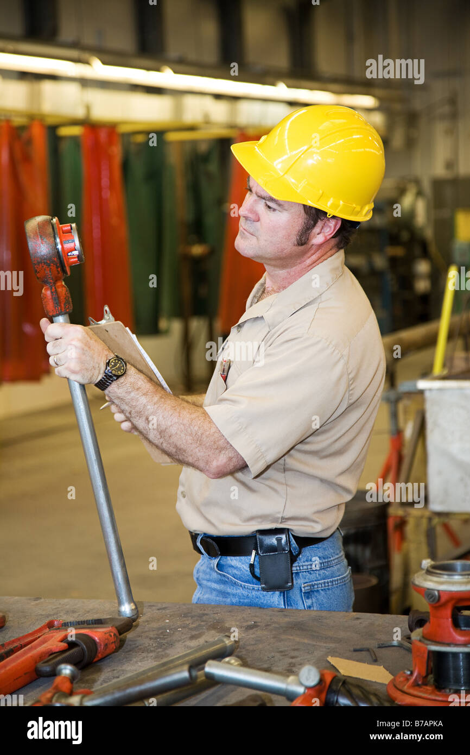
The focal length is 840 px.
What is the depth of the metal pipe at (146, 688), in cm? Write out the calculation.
Edges: (85, 706), (196, 674)
Actual size: about 18.4 cm
Size in pixels = sqrt((196 - 85)^2 + (706 - 674)^2) = 116 px
Depth = focal length * actual size / size in pixels = 840 * 18.4 / 116 = 133.2 cm
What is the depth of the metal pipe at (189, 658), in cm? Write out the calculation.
Edges: (95, 693), (235, 635)
Actual size: about 26.7 cm
Size in pixels = sqrt((235 - 95)^2 + (693 - 635)^2) = 152 px
Depth = focal length * actual size / size in pixels = 840 * 26.7 / 152 = 147.6 cm
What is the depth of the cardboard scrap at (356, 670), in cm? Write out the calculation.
Edges: (330, 664), (393, 676)
Actual size: about 11.6 cm
Size in pixels = sqrt((393 - 330)^2 + (676 - 664)^2) = 64 px
Depth = focal length * actual size / size in pixels = 840 * 11.6 / 64 = 152.2 cm
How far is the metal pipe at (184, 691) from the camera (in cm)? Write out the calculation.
Edges: (145, 706), (204, 676)
Actual size: about 11.2 cm
Size in pixels = sqrt((204 - 145)^2 + (706 - 676)^2) = 66 px
Depth = focal length * actual size / size in pixels = 840 * 11.2 / 66 = 142.5 cm
